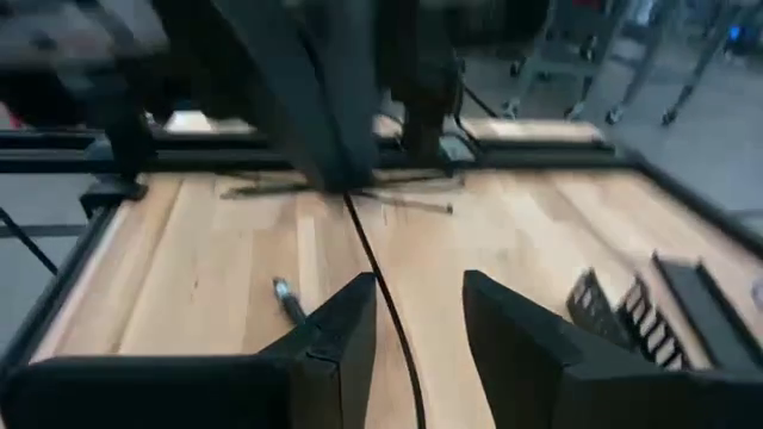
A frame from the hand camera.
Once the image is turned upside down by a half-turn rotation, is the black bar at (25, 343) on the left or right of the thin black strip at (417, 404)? Right
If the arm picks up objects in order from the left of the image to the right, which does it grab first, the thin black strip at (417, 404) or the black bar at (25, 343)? The black bar
